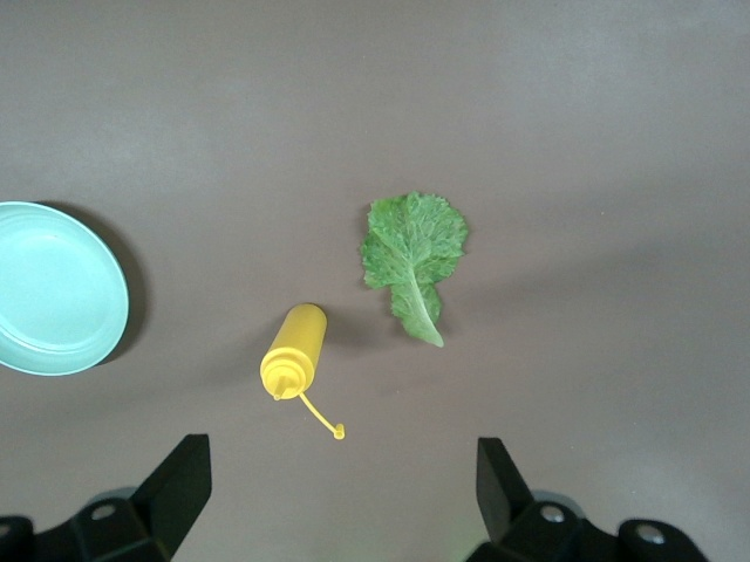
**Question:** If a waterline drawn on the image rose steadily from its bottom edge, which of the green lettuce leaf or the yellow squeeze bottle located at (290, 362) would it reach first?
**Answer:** The yellow squeeze bottle.

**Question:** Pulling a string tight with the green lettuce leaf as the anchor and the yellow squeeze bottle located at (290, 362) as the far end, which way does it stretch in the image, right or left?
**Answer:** Left.

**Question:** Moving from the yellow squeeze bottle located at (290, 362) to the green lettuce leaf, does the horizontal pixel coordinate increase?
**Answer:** Yes.

